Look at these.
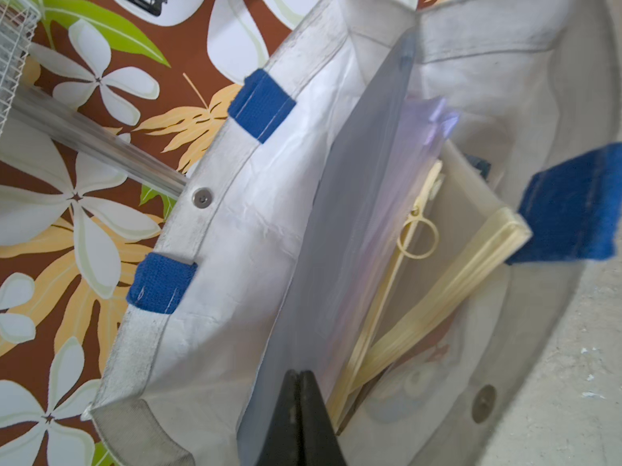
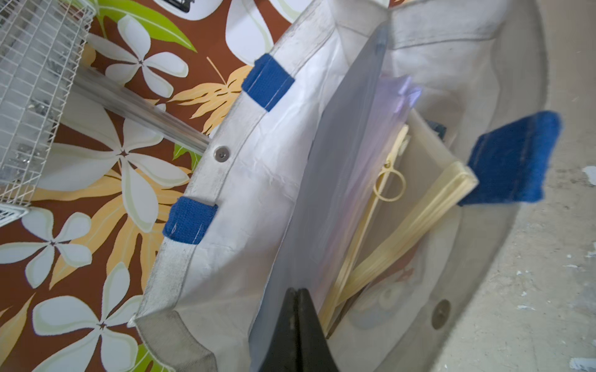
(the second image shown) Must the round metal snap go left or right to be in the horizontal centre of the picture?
left
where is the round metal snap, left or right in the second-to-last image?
right
